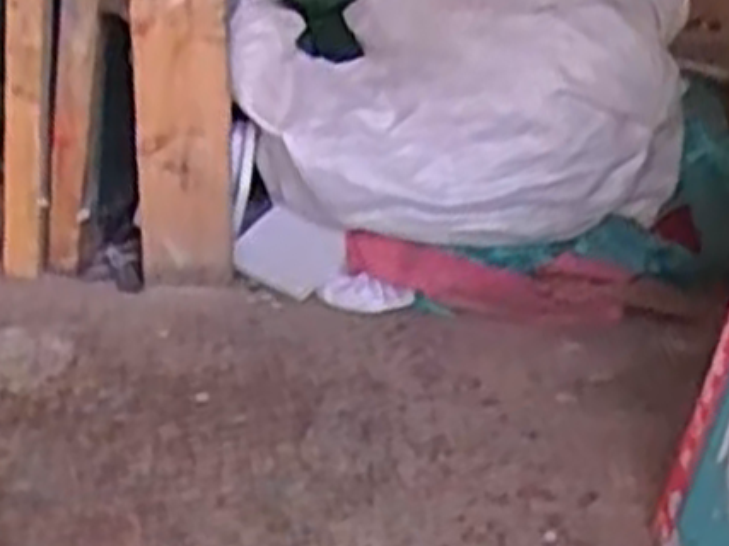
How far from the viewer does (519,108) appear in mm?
1400

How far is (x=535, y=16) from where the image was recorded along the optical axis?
1.441m

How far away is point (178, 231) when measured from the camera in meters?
1.506

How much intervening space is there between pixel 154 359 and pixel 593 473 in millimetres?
469

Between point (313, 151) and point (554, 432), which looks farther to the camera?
point (313, 151)

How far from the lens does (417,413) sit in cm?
126.5

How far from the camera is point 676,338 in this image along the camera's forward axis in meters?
1.437

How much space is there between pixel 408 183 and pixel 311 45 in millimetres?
258

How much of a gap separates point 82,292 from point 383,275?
0.335 metres

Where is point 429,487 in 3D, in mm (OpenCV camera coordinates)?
(56, 187, 1143)

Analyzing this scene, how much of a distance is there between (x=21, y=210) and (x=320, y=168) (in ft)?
1.101

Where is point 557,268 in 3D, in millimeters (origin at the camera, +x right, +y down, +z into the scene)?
(219, -5, 1489)

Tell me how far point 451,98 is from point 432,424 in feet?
1.258

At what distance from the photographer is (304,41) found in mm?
1604

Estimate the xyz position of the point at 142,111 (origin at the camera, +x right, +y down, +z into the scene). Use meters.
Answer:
(-0.241, -0.175, 1.500)

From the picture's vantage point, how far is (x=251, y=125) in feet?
4.997

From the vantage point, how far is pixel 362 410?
4.173 feet

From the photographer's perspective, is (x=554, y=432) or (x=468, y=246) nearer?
(x=554, y=432)

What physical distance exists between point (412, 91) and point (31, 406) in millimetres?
535

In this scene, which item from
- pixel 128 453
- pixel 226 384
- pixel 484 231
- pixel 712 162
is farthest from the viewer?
pixel 712 162

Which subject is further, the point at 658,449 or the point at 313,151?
the point at 313,151

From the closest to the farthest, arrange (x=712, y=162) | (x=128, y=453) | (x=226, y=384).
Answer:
1. (x=128, y=453)
2. (x=226, y=384)
3. (x=712, y=162)

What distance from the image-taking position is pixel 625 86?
55.58 inches
